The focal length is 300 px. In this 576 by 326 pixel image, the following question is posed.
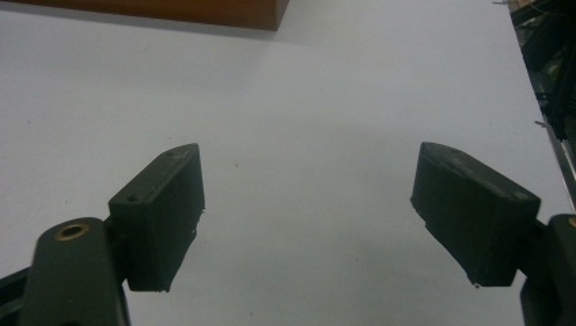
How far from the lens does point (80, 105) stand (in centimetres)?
16.8

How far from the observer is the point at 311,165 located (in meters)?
0.14

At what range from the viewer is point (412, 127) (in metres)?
0.16

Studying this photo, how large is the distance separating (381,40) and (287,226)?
0.15m

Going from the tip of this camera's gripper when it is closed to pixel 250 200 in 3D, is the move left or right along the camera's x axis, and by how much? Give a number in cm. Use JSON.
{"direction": "left", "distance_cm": 2.6}

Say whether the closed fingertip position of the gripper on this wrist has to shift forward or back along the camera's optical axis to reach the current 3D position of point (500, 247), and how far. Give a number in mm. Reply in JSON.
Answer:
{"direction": "back", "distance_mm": 43}

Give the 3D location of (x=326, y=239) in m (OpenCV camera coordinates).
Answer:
(0.017, 0.033, 0.125)

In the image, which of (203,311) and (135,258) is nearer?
(135,258)

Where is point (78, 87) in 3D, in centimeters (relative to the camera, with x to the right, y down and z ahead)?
(-12.6, -4.5, 17.6)

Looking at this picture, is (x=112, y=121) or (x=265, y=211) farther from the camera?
(x=112, y=121)

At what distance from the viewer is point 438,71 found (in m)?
0.18

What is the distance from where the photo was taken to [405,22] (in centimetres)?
21.1

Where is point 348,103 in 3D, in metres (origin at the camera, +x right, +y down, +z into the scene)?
(0.035, -0.033, 0.167)

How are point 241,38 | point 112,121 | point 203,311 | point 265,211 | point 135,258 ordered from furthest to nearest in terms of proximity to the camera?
point 241,38 > point 112,121 > point 265,211 > point 203,311 > point 135,258

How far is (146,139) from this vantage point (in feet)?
0.51

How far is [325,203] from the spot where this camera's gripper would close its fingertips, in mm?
26

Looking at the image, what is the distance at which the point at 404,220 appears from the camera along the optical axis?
0.423ft

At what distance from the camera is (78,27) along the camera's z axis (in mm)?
210

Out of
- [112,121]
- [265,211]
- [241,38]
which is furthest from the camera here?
[241,38]

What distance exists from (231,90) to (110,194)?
0.278 feet

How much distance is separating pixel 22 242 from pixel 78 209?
0.02 metres

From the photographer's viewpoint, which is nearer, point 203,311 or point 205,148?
point 203,311

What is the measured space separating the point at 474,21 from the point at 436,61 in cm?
6.0

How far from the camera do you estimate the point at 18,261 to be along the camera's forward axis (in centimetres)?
10.6

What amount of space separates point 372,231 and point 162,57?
0.17 m

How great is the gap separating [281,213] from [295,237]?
0.01 meters

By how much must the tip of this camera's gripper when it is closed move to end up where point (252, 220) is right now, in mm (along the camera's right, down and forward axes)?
(-24, 19, 17)
